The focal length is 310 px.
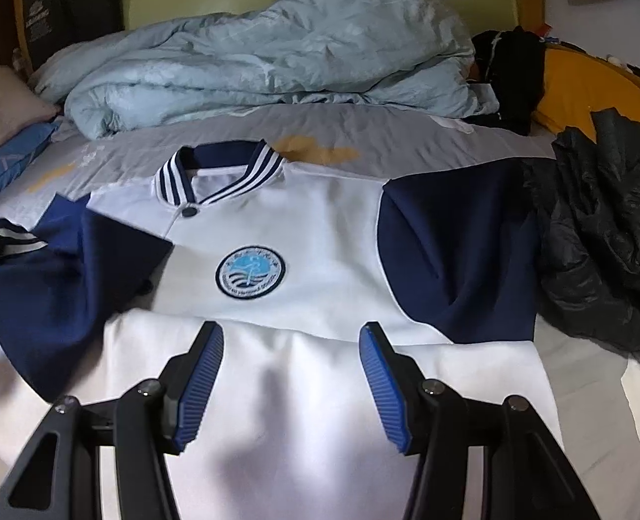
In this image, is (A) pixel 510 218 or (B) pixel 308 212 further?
(B) pixel 308 212

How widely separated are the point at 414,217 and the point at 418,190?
0.05 m

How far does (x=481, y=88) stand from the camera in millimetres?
556

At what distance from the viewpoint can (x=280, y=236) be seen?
277 mm

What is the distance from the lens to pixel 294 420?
0.15 meters

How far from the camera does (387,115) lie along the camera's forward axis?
0.54m

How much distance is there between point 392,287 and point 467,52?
632 mm

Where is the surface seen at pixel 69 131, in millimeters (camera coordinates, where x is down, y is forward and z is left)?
(-403, 647, 781)

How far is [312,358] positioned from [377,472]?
7.5 centimetres

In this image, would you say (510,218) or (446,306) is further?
(510,218)

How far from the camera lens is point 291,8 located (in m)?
0.52

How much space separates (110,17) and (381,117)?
1027 millimetres

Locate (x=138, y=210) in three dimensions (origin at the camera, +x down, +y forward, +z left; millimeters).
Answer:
(-63, 334, 231)

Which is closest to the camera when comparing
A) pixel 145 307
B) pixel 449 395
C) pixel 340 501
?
pixel 449 395

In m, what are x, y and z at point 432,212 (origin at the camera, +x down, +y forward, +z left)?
(-0.041, 0.257, -0.101)

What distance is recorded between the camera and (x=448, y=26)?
0.47m

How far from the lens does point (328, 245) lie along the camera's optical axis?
26.4 cm

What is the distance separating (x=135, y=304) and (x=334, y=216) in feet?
0.66

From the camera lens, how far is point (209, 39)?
57.5 centimetres

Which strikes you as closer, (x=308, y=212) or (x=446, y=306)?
(x=446, y=306)

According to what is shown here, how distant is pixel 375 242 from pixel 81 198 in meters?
0.46

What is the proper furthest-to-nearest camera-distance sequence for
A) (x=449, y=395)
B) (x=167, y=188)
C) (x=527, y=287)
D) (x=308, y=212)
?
(x=167, y=188), (x=308, y=212), (x=527, y=287), (x=449, y=395)

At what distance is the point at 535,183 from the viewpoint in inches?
8.61
